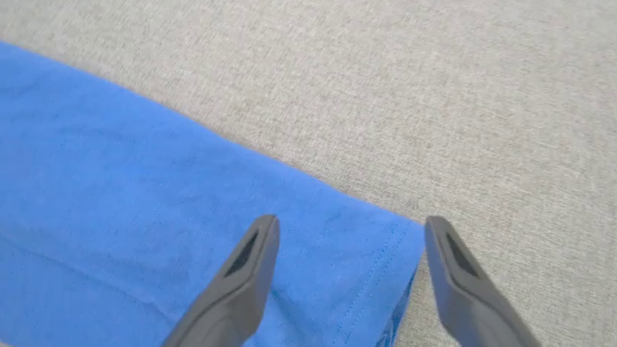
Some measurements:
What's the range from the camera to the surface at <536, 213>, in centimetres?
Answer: Approximately 20.1 cm
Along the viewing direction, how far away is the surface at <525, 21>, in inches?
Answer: Approximately 10.4 in
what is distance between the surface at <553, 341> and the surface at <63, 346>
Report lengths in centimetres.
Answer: Approximately 25.2 cm
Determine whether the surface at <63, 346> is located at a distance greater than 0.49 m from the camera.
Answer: No
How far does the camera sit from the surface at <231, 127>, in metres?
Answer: Approximately 0.228 m
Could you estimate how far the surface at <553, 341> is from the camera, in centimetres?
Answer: Approximately 17.8 cm
